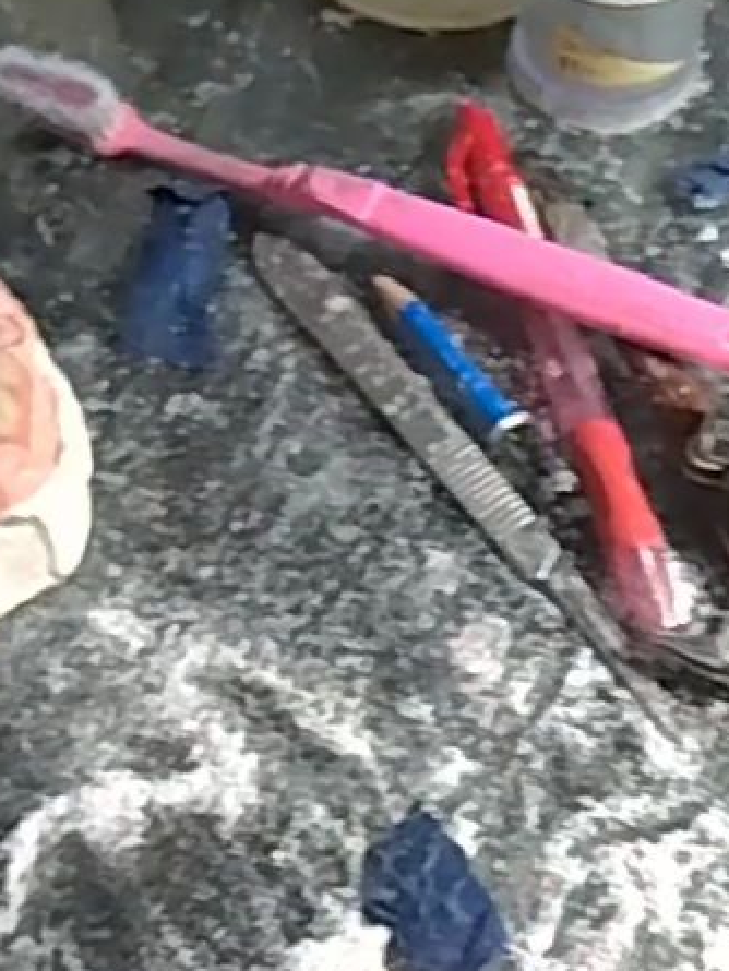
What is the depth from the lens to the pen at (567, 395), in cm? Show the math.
Opposite edges: (455, 113), (666, 633)
Real size parallel to the image plane ≈ 11.8 cm
Size in the image = √((666 - 455)² + (633 - 113)²) = 561 px
Focal length ≈ 1370 px
Depth = focal length × real size / size in the image = 1370 × 11.8 / 561 = 28.8 cm
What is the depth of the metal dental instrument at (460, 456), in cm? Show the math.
Opposite edges: (260, 235), (668, 700)
Real size parallel to the image plane ≈ 12.6 cm
Size in the image = √((668 - 260)² + (700 - 235)²) = 619 px
Depth = focal length × real size / size in the image = 1370 × 12.6 / 619 = 27.9 cm
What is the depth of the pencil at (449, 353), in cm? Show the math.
Opposite edges: (370, 281), (514, 434)
Real size parallel to the image plane ≈ 4.4 cm
Size in the image = √((514 - 370)² + (434 - 281)²) = 210 px
Depth = focal length × real size / size in the image = 1370 × 4.4 / 210 = 28.7 cm
